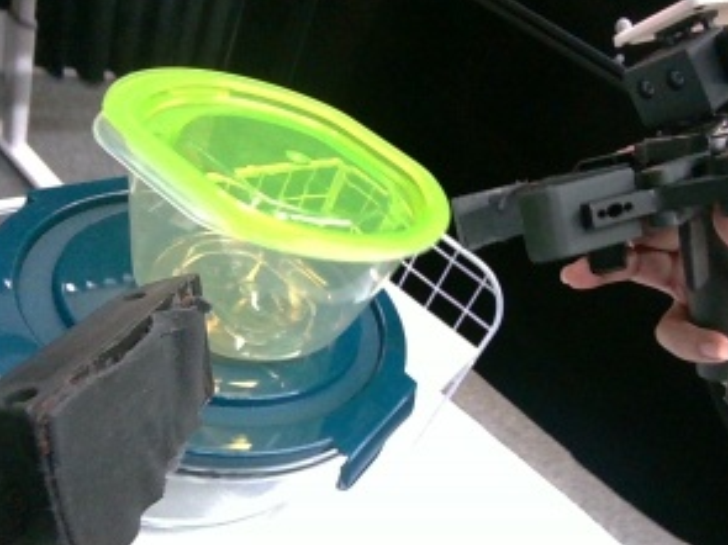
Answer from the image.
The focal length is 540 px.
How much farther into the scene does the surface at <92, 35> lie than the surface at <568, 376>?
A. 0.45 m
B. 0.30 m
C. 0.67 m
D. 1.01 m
C
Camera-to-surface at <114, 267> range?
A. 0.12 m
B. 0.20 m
B
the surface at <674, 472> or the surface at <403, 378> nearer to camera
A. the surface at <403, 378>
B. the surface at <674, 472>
A
